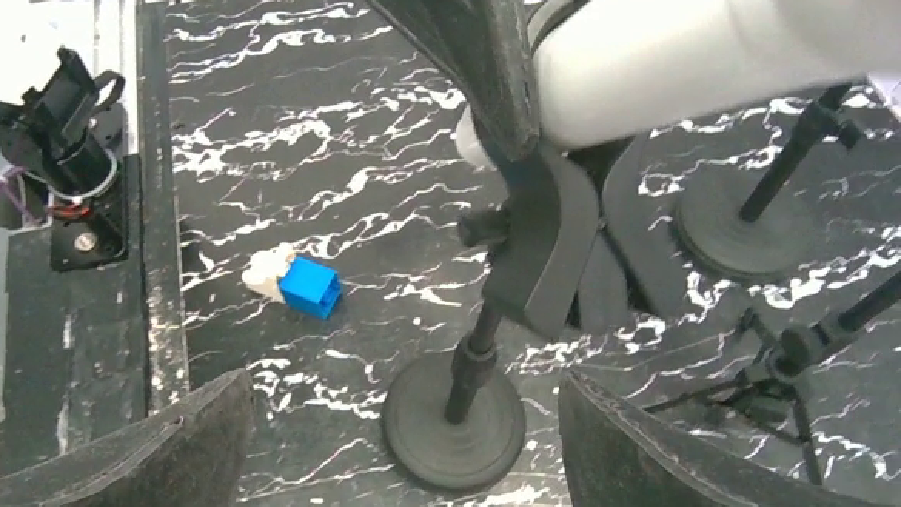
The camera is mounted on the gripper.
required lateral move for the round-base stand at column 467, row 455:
right
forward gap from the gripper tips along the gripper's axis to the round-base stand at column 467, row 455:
13 cm
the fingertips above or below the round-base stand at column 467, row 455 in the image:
above
